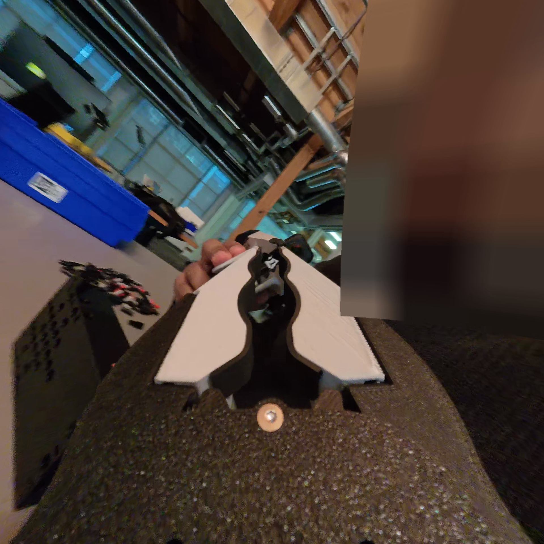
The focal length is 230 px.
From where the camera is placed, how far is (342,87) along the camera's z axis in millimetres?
2749

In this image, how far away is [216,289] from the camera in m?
0.10

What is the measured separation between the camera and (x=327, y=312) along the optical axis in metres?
0.09

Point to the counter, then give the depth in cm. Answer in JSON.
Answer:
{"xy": [38, 235], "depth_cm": 30.2}

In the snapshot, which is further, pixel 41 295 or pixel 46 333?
pixel 41 295

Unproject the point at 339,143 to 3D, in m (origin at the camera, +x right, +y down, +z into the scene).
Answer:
(0.807, -1.539, 2.727)

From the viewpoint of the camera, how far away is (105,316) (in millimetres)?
145

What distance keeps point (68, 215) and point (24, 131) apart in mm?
135

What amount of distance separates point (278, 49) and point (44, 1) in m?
5.48

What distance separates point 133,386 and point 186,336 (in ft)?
0.06

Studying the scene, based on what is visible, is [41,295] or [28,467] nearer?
[28,467]

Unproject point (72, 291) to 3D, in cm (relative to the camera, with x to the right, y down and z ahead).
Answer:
(-12.7, 1.3, 14.6)

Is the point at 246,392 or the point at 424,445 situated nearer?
the point at 424,445

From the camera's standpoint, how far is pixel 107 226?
45.2 cm

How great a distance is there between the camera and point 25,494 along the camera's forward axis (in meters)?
0.09

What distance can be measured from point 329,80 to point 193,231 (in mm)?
2346

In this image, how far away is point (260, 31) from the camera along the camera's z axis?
90.32 inches

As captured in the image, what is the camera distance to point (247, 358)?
2.82 inches
